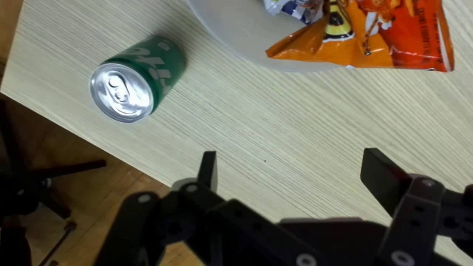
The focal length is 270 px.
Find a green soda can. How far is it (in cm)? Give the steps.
Location: (162, 67)
Endpoints: (123, 50), (156, 109)
Apparent size = √((156 - 123)² + (109 - 50)²) = 68 px
Actual size ≈ 5.6 cm
Depth = focal length × actual size / apparent size = 270 × 5.6 / 68 = 22.2 cm
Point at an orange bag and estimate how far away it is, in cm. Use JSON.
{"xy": [413, 37], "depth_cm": 17.0}
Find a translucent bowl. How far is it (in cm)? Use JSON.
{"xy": [236, 40], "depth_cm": 22.9}
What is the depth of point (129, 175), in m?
1.392
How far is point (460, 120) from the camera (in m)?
0.326
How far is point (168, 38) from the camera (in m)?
0.301
